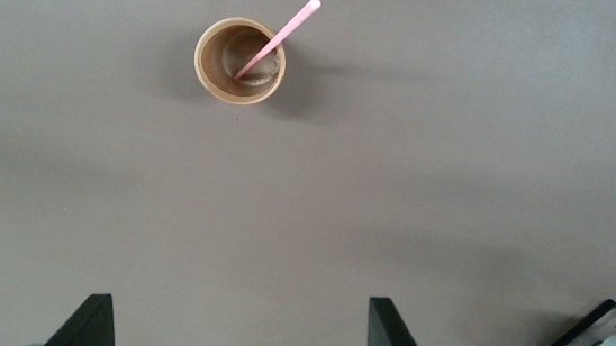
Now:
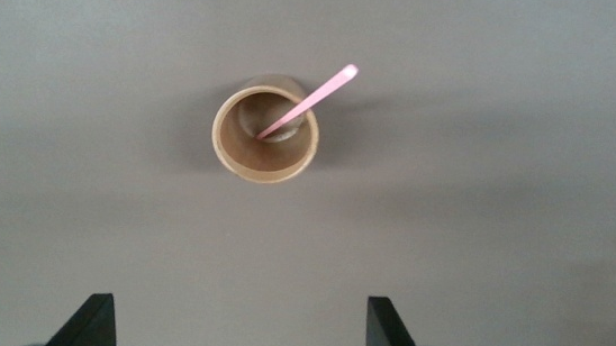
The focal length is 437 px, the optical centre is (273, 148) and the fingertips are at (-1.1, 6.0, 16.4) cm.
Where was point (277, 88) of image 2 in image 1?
[257, 22]
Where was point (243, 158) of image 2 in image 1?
[218, 83]
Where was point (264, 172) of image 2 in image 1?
[233, 96]
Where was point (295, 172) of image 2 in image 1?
[258, 99]
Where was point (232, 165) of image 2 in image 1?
[206, 83]
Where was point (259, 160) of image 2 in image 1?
[231, 89]
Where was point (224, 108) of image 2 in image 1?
[209, 31]
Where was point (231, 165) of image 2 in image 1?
[205, 82]
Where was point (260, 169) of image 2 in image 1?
[230, 93]
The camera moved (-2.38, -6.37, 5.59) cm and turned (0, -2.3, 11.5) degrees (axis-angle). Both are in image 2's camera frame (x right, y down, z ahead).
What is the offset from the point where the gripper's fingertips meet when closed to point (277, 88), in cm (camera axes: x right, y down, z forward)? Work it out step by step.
In image 1: (257, 22)
Lens distortion: small
Without the rotation = (257, 22) rotated by (0, 2.3, -11.5) degrees = (250, 26)
Disparity in y = 26 - 88 = -62 px
Pixels from centre = 26 - 148 = -122 px
Depth = (focal length * move down - pixels from centre * move ahead) / disparity = (437 * (-6.37) - (-122) * 5.59) / (-62) = (-2783.69 - (-681.98)) / (-62) = -2101.71 / (-62) = 33.9 cm
Right of the camera = (x - centre x) * depth / focal length = (277 - 273) * 33.9 / 437 = 0.3 cm
Down from the camera = (y - centre y) * depth / focal length = (88 - 148) * 33.9 / 437 = -4.7 cm
From the fingertips = (right, down, depth) - fingertips = (0.3, -4.7, 33.9) - (-1.1, 6.0, 16.4) = (1.4, -10.7, 17.5) cm
Between the fingers? no
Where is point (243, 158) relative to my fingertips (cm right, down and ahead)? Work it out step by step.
In image 1: (218, 83)
Lens distortion: small
Without the rotation = (218, 83) rotated by (0, 2.3, -11.5) degrees = (224, 94)
Disparity in y = 94 - 158 = -64 px
Pixels from centre = 94 - 148 = -54 px
Depth = (focal length * move down - pixels from centre * move ahead) / disparity = (437 * (-6.37) - (-54) * 5.59) / (-64) = (-2783.69 - (-301.86)) / (-64) = -2481.83 / (-64) = 38.8 cm
Right of the camera = (x - centre x) * depth / focal length = (243 - 273) * 38.8 / 437 = -2.7 cm
Down from the camera = (y - centre y) * depth / focal length = (158 - 148) * 38.8 / 437 = 0.9 cm
From the fingertips = (right, down, depth) - fingertips = (-2.7, 0.9, 38.8) - (-1.1, 6.0, 16.4) = (-1.6, -5.1, 22.4) cm
Between the fingers? no
